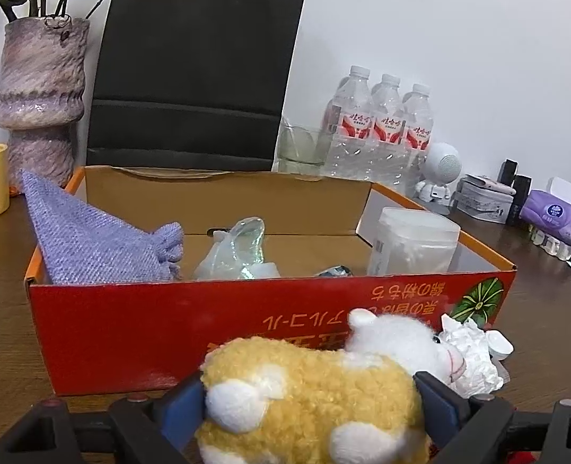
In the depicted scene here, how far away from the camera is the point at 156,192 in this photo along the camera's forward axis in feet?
1.241

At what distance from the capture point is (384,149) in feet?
2.167

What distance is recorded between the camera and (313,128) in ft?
2.199

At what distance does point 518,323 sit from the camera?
1.119ft

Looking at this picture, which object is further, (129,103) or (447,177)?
(447,177)

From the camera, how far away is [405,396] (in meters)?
0.121

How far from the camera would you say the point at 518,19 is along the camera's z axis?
0.670 meters

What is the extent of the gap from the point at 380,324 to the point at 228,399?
9.0 centimetres

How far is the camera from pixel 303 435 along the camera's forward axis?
0.118 m

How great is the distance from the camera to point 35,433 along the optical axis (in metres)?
0.074

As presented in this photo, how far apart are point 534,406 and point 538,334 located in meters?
0.132

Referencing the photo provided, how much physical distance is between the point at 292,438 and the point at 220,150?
45.0 centimetres

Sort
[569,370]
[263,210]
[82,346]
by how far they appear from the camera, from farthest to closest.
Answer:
[263,210], [569,370], [82,346]

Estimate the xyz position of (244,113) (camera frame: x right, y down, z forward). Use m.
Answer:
(-0.055, -0.158, 0.511)

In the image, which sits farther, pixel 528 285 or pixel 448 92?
pixel 448 92

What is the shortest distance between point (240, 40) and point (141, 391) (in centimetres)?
43.9

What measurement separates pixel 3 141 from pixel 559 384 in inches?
30.49

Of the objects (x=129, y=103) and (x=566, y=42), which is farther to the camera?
(x=566, y=42)

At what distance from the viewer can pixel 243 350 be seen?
0.137 m

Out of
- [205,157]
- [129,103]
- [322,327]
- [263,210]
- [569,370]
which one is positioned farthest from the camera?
[205,157]

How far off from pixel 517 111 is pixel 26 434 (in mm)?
960

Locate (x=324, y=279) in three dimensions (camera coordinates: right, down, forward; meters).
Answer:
(0.020, 0.025, 0.203)

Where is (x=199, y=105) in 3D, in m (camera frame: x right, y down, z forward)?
(-0.113, -0.166, 0.493)
